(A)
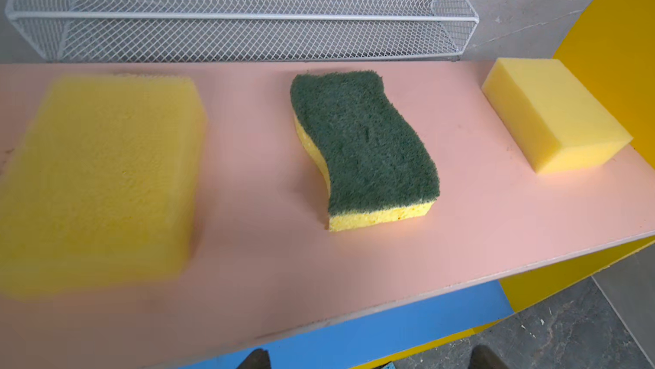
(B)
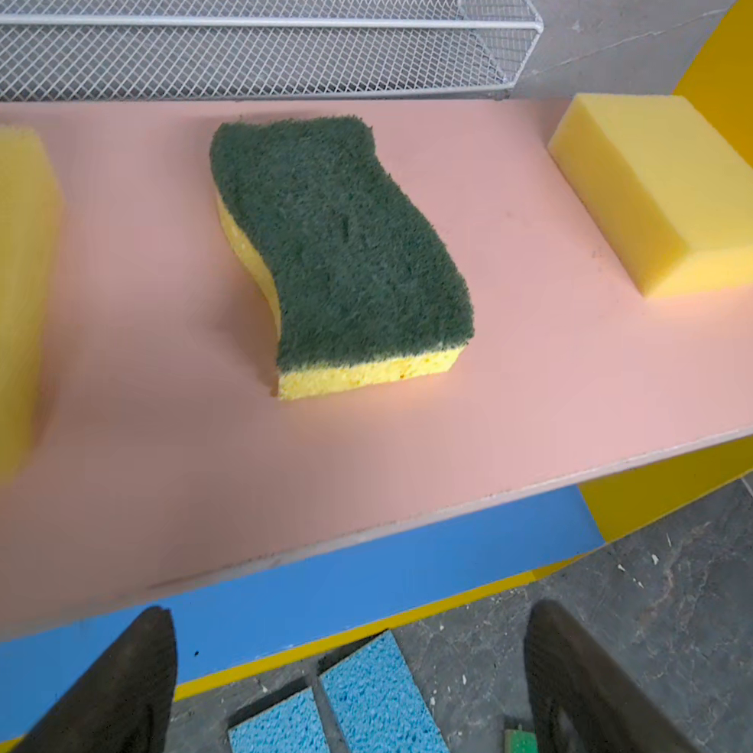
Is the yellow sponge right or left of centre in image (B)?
right

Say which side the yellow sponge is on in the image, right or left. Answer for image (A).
right

